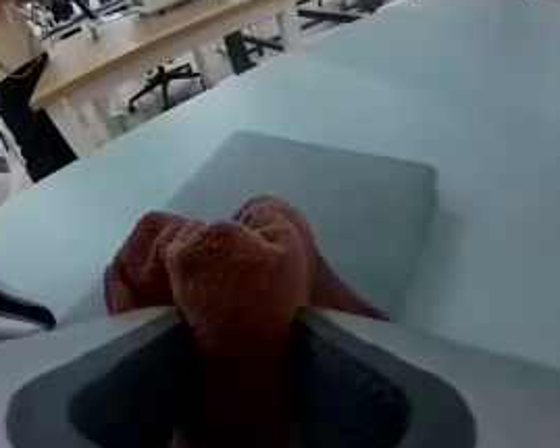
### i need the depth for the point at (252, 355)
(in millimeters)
Roughly 100mm.

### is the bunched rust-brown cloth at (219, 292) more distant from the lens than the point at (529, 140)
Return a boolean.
False

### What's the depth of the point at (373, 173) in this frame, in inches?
I'd say 7.3in.

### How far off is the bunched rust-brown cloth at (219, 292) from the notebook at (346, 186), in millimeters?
Around 114mm, point to point.

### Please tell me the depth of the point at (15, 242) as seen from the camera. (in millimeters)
Somewhere near 231mm.

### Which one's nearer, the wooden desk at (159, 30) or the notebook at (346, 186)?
Should be the notebook.

